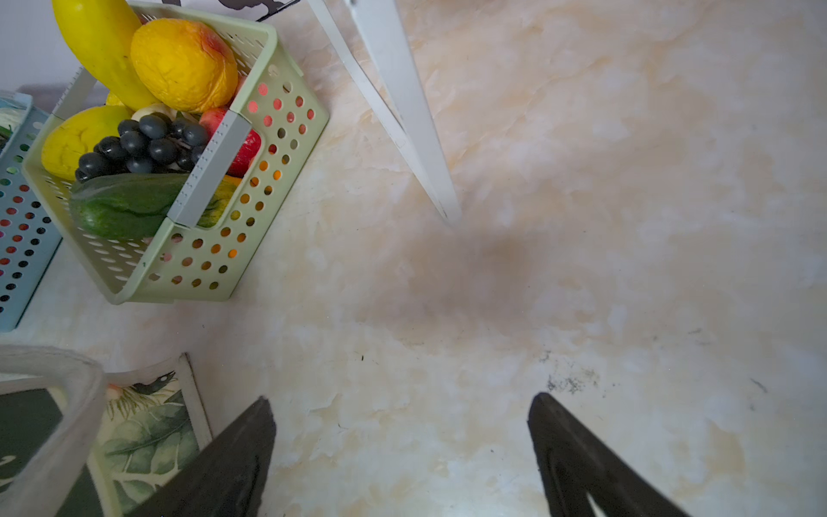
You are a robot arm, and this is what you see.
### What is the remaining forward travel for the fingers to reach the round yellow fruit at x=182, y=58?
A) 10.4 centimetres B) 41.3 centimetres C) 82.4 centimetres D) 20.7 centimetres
D

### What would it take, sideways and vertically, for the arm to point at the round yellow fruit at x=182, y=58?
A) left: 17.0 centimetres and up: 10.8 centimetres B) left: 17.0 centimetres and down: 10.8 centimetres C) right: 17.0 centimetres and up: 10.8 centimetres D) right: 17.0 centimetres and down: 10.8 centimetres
A

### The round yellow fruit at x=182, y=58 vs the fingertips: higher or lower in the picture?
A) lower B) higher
B

